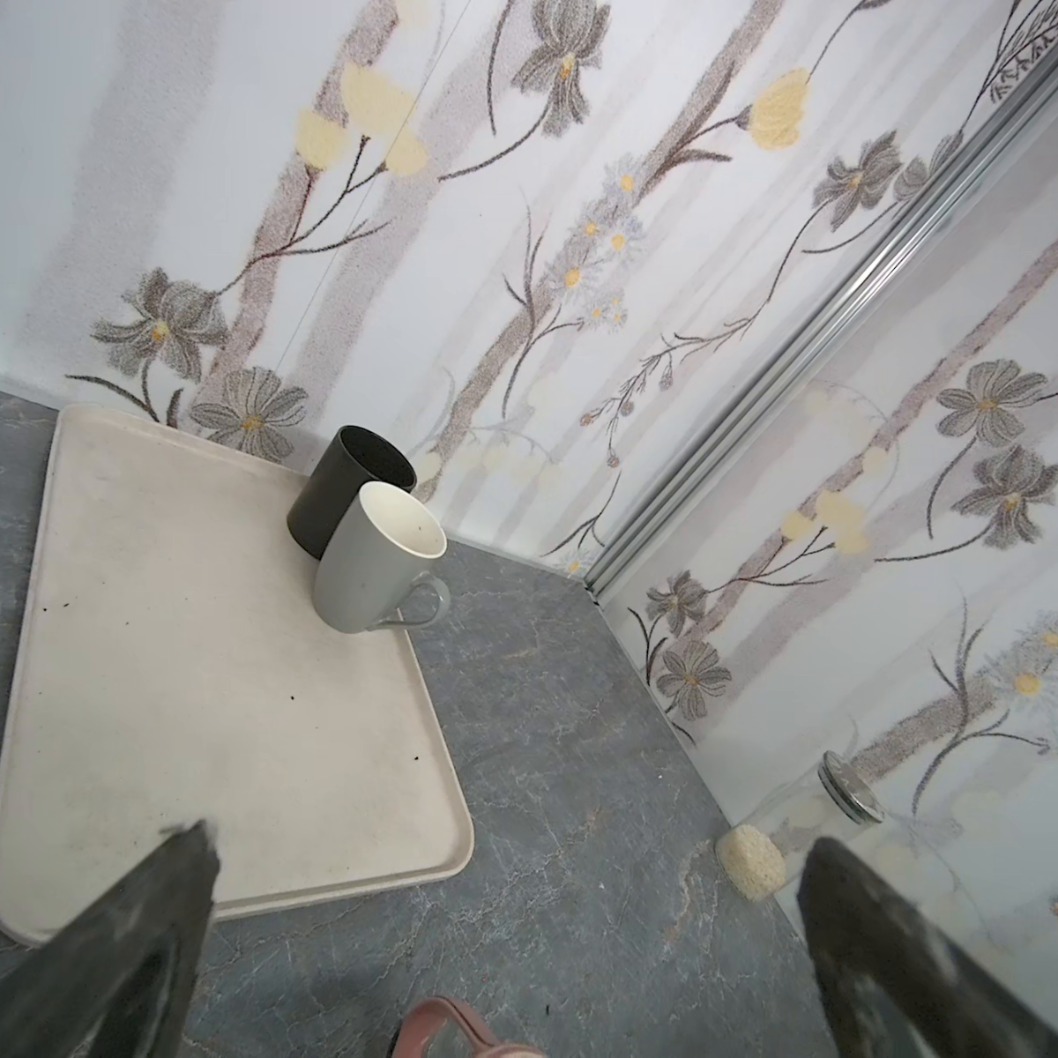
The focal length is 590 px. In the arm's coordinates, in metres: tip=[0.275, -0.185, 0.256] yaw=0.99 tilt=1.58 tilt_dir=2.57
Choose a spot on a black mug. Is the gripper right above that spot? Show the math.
Black mug: pixel (340, 482)
Going straight down, the gripper lands: below the picture
Gap right in the picture ≈ -0.041 m
Gap up in the picture ≈ 0.404 m
Picture right, in the arm's axes = (cos(yaw), sin(yaw)) = (cos(0.99), sin(0.99)) = (0.549, 0.836)
Picture up, in the arm's axes = (-sin(yaw), cos(yaw)) = (-0.836, 0.549)
Move = gap right × picture right + gap up × picture up = -0.041 × (0.549, 0.836) + 0.404 × (-0.836, 0.549) = (-0.360, 0.188) m
Target = tip + move = (0.275, -0.185) + (-0.360, 0.188) = (-0.085, 0.003) m
Distance to move = √((-0.360)² + 0.188²) = 0.406 m
Lined up (within 0.02 m)? 0.406 ≥ 0.02, so no
